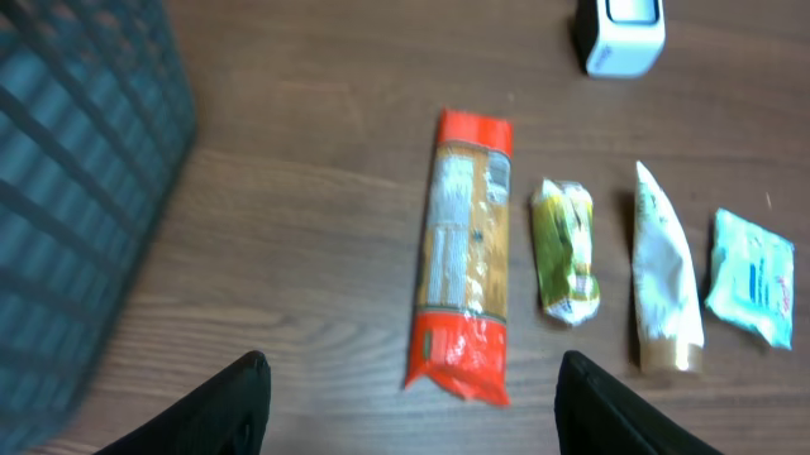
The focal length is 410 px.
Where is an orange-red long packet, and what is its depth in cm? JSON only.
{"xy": [460, 322], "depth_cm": 34.9}
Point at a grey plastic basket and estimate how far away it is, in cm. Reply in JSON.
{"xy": [96, 105], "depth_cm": 25.7}
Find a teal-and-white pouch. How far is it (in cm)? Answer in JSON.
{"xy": [749, 298], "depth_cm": 39.8}
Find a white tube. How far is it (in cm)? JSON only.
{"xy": [667, 310], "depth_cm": 37.0}
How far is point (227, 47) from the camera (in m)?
0.506
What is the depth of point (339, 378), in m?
0.356
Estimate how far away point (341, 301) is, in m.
0.385
